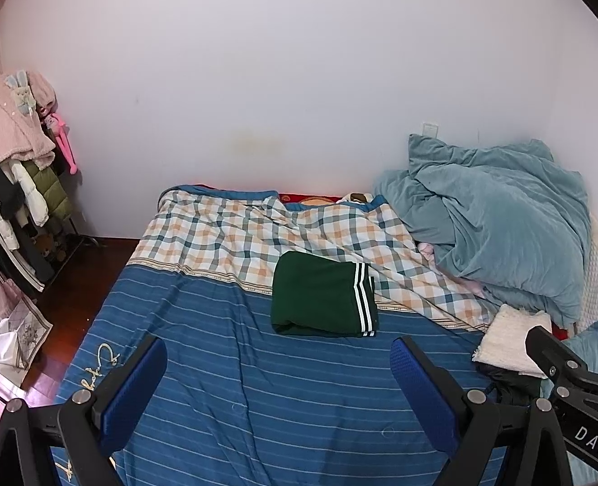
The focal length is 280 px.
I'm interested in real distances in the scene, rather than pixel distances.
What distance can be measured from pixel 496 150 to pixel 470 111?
0.205 m

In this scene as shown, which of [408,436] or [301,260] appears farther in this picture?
[301,260]

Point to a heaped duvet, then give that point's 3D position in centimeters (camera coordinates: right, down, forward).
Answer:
(496,230), at (61.3, -4.5, 69.6)

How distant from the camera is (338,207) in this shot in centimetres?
112.6

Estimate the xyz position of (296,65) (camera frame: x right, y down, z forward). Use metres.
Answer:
(0.006, -0.702, 0.936)

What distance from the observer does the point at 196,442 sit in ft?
1.609

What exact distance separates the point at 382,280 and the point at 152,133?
119.9cm

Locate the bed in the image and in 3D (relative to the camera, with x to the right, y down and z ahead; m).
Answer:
(257,407), at (-0.096, 0.401, 0.588)

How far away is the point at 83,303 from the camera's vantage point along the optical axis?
1.200 metres

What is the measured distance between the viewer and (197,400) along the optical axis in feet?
1.887

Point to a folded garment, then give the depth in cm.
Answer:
(322, 296), 81.7 cm

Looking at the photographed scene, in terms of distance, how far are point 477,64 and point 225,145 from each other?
120.1 cm

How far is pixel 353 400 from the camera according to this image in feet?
2.012

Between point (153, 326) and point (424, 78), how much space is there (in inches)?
52.77

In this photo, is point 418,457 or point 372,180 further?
point 372,180

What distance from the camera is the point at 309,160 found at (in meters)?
1.205

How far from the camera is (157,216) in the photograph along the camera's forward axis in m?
1.106

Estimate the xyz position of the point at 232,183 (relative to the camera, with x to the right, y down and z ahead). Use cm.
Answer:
(-31.7, -29.0, 129.7)

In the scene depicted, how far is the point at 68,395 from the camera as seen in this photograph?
0.481 metres

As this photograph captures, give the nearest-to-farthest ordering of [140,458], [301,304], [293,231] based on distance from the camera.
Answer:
[140,458]
[301,304]
[293,231]
